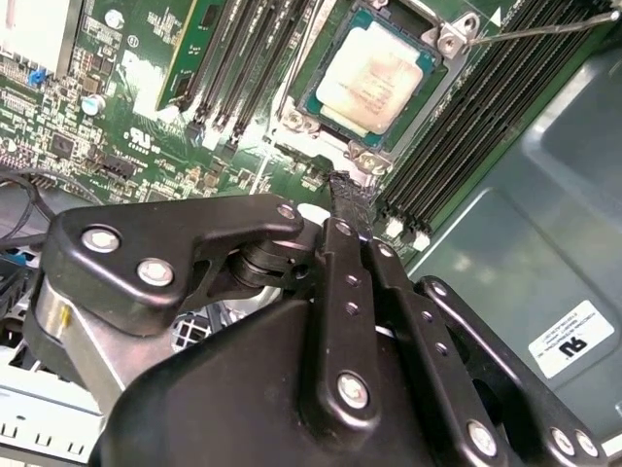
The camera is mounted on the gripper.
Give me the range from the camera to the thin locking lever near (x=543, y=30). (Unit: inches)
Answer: About 5.6 in.
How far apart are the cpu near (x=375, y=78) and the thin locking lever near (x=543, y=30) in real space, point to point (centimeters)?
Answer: About 7.2 cm.
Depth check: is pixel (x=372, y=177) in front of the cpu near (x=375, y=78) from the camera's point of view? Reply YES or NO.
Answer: NO.
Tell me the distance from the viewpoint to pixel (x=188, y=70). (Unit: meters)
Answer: About 0.178 m.
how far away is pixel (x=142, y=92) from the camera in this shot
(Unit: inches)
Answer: About 7.9 in.
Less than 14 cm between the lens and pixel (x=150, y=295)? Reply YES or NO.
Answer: YES.
